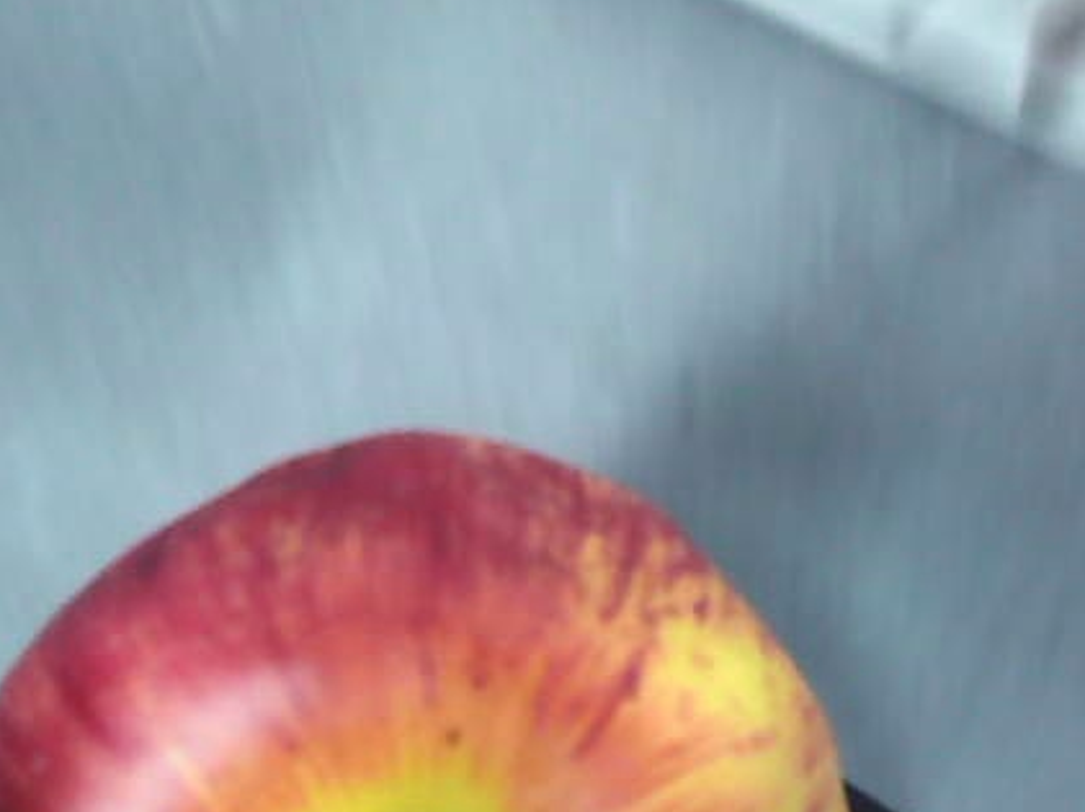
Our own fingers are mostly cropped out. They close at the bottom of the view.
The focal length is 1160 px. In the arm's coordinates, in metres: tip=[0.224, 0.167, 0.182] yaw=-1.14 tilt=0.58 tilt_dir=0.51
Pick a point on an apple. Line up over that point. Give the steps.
Apple: pixel (405, 792)
Going straight down, the gripper lands at: (434, 785)
Offset right in the image ≈ 0.000 m
Offset up in the image ≈ 0.001 m
Image right, in the arm's axes = (cos(yaw), sin(yaw)) = (cos(-1.14), sin(-1.14)) = (0.418, -0.909)
Image up, in the arm's axes = (-sin(yaw), cos(yaw)) = (0.909, 0.418)
Move = offset right × image right + offset up × image up = 0.000 × (0.418, -0.909) + 0.001 × (0.909, 0.418) = (0.001, 0.000) m
New position = tip + move = (0.224, 0.167) + (0.001, 0.000) = (0.225, 0.167) m
Length of the move = √(0.001² + 0.000²) = 0.001 m
Already lined up (within 0.02 m)? 0.001 < 0.02, so yes
